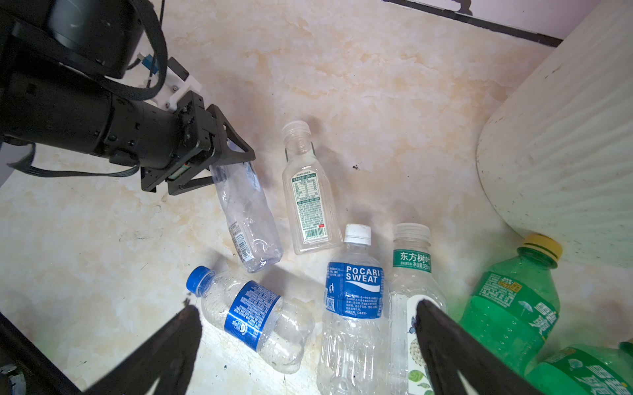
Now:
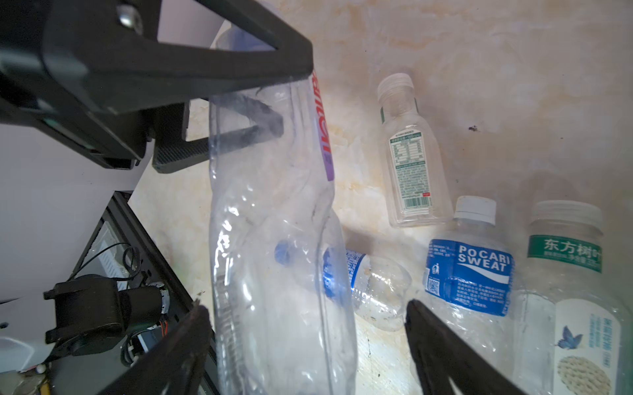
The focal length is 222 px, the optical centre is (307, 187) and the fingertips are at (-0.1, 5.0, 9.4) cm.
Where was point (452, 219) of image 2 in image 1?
[343, 243]
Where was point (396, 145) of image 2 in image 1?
[297, 184]
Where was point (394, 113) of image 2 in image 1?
[296, 153]
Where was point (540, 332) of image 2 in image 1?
[399, 325]
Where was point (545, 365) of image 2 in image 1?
[403, 350]
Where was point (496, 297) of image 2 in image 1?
[372, 304]
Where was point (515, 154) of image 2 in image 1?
[382, 188]
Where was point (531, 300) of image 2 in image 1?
[394, 300]
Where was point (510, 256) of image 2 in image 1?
[380, 269]
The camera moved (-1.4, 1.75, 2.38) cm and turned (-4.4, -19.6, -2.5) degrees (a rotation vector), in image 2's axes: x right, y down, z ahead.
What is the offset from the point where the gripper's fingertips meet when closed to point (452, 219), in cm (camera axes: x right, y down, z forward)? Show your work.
Match in image 1: (343, 243)
Lens distortion: small
With the camera's turn undone = (343, 243) rotated by (4.4, 19.6, 2.5) degrees = (425, 234)
Shift in x = 425 - 452 = -27 px
Pixels from centre = 425 - 307 = 118 px
Depth = (focal length · move right - pixels from centre · move ahead) / shift = (222 · (-1.4) - 118 · 2.38) / (-27) = (-310.8 - 280.84) / (-27) = -591.64 / (-27) = 21.9 cm
Right of the camera ≈ 14.4 cm
Down from the camera ≈ 2.9 cm
Offset = (right, down, depth) - fingertips = (14.4, 2.9, 21.9) - (-0.1, 5.0, 9.4) = (14.5, -2.1, 12.5) cm
If I closed now, would that point be between the fingertips? no
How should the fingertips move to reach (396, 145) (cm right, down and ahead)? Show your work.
Match in image 1: (297, 184)
Lens distortion: small, but non-square pixels can throw off triangulation
Depth ≈ 22.6 cm
Right of the camera ≈ 9.1 cm
Down from the camera ≈ -4.0 cm
Offset = (right, down, depth) - fingertips = (9.1, -4.0, 22.6) - (-0.1, 5.0, 9.4) = (9.2, -9.0, 13.2) cm
If I closed now, would that point be between the fingertips? no
